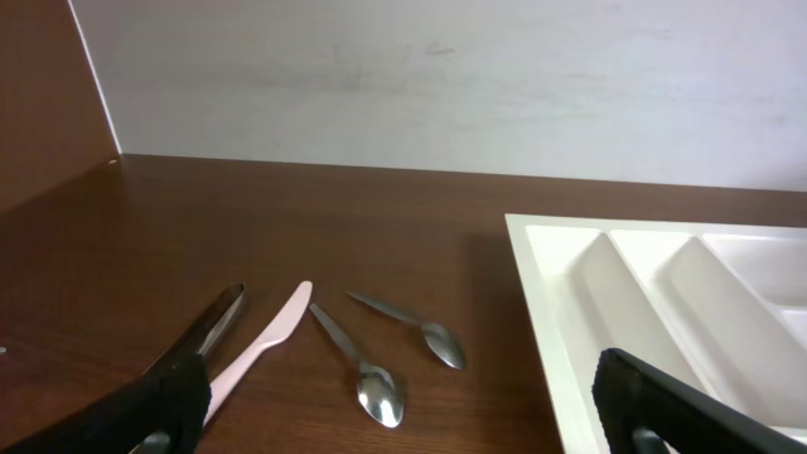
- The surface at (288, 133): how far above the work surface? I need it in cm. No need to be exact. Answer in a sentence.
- It's 4 cm up.
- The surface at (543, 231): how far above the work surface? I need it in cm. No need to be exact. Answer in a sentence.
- Its height is 4 cm.
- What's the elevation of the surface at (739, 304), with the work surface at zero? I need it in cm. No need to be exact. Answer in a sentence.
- Its height is 3 cm.
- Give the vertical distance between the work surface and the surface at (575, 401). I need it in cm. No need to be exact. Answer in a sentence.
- Its height is 5 cm.
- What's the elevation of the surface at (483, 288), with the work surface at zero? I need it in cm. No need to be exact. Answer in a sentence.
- It's 0 cm up.
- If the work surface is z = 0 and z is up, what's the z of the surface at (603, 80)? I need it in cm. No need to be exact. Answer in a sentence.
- Its height is 14 cm.
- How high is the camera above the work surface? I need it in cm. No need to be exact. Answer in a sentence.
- The camera is at 25 cm.
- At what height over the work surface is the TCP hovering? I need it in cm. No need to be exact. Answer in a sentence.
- I'd estimate 17 cm.
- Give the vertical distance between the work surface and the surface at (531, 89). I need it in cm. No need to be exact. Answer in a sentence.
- Its height is 12 cm.
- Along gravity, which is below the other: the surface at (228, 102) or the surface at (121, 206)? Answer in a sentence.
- It's the surface at (121, 206).
